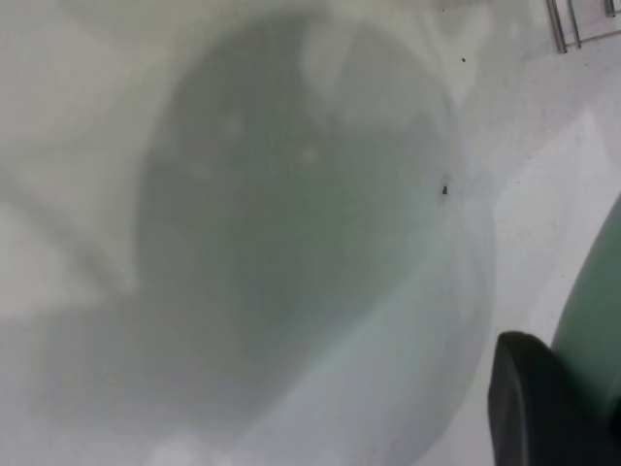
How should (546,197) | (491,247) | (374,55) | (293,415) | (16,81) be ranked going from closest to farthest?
1. (16,81)
2. (293,415)
3. (374,55)
4. (491,247)
5. (546,197)

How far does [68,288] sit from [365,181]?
12.5cm

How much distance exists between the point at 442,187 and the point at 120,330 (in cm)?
16.7

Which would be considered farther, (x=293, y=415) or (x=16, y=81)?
(x=293, y=415)

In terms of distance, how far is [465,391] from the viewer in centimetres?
29.9

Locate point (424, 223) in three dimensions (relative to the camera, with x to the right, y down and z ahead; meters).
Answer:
(0.049, -0.008, 0.272)

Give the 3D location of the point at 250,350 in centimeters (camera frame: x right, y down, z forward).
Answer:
(-2.3, 3.8, 20.6)

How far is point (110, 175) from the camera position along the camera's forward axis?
169 millimetres

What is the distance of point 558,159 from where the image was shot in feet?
1.19

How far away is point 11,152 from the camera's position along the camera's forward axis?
0.15 meters

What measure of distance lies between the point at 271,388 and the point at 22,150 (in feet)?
0.37

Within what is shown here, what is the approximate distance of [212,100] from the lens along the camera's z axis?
193 mm

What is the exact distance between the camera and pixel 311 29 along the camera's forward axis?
0.22m

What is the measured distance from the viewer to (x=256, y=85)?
0.671 feet

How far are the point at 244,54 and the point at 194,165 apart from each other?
43mm

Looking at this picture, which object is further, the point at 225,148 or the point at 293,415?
the point at 293,415

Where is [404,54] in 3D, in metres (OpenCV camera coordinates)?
(0.038, -0.080, 0.258)

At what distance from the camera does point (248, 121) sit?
0.20 meters

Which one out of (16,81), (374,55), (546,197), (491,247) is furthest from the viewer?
(546,197)

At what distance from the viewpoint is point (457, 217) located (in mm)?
290

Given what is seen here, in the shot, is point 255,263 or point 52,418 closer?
point 52,418

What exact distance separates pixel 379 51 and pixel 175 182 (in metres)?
0.11

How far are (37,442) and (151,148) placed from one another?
87 millimetres
